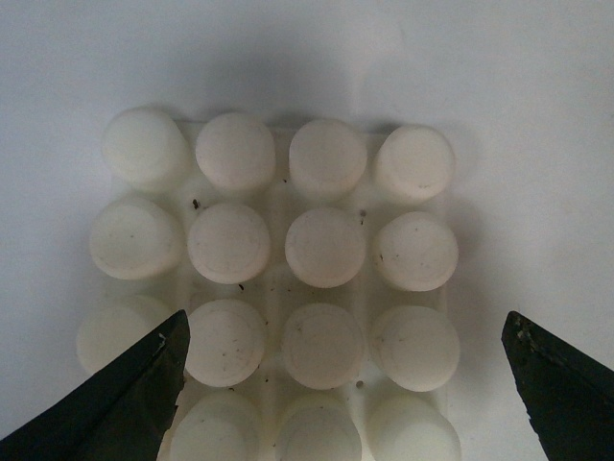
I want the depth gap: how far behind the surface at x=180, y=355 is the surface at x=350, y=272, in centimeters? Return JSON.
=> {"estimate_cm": 3}
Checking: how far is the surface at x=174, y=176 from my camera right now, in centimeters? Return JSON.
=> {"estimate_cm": 13}
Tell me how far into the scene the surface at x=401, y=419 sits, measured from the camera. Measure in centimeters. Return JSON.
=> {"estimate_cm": 12}
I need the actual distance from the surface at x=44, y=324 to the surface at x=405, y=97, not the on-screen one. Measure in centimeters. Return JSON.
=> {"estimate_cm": 17}
